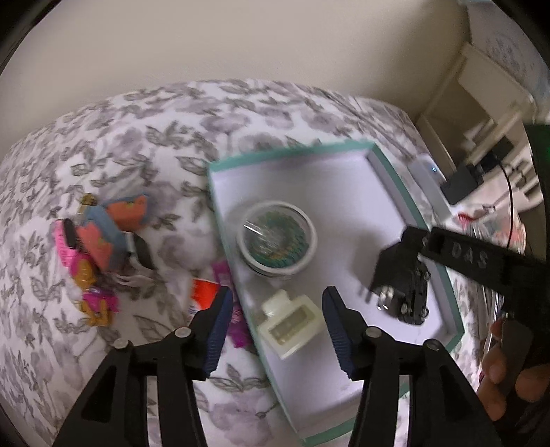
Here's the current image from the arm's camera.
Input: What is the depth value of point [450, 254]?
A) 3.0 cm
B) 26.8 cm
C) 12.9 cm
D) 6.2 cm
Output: C
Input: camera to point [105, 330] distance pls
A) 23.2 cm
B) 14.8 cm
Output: B
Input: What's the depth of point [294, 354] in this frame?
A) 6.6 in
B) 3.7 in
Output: A
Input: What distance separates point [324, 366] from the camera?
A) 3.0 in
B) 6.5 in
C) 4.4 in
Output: B
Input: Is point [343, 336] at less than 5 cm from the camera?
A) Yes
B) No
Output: B
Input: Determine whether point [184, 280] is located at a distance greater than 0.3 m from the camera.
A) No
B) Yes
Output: A
